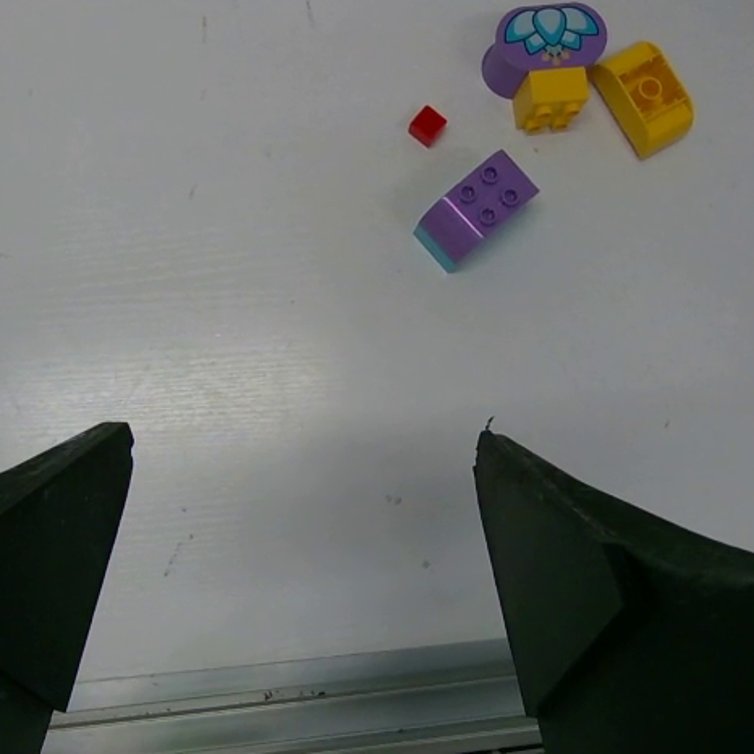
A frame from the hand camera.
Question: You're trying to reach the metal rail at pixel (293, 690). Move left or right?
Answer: Left.

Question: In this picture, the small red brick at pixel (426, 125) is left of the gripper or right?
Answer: Right.

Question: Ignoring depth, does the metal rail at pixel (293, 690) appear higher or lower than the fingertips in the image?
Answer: Lower.

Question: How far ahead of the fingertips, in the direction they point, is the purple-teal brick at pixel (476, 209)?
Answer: Approximately 19.6 cm.

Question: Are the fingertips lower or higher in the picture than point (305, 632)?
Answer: Higher.

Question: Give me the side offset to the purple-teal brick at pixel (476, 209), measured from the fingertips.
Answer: Right: 8.4 cm.

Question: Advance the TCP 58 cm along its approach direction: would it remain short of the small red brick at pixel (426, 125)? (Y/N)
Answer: N.

